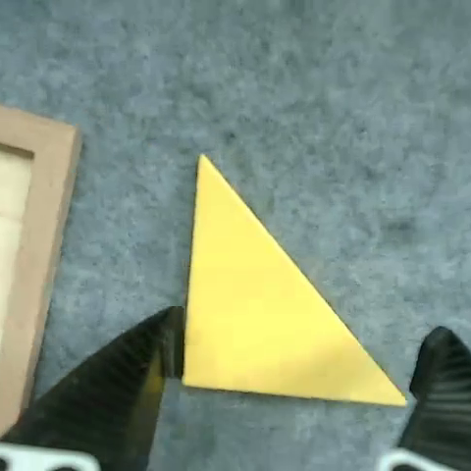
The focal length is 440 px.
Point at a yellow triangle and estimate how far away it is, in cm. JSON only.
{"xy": [255, 304], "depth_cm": 12.5}
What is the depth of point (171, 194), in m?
0.132
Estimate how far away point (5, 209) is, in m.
0.130
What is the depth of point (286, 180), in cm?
13.1
